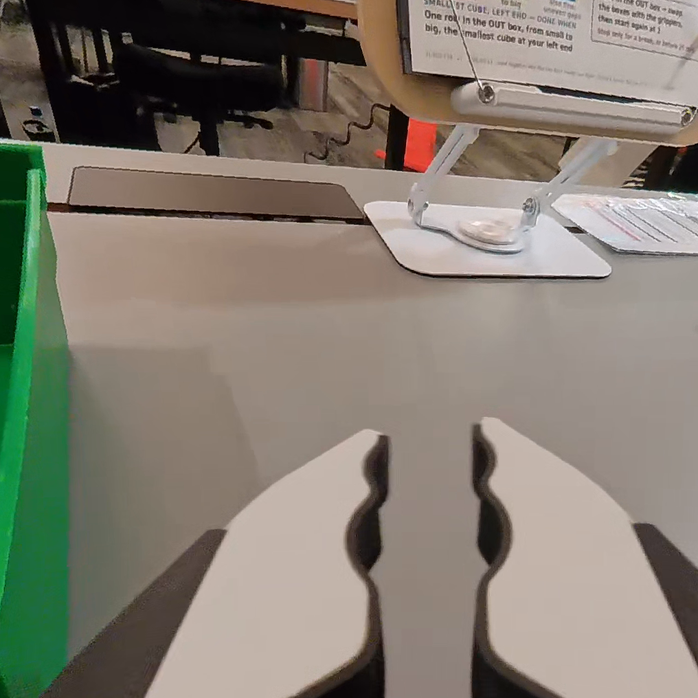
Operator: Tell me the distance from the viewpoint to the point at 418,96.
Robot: 417 millimetres or so.
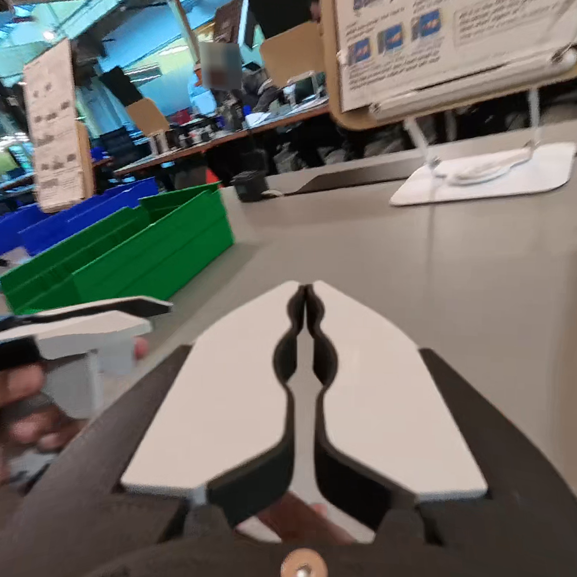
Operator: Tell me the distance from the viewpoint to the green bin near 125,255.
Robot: 500 millimetres or so.
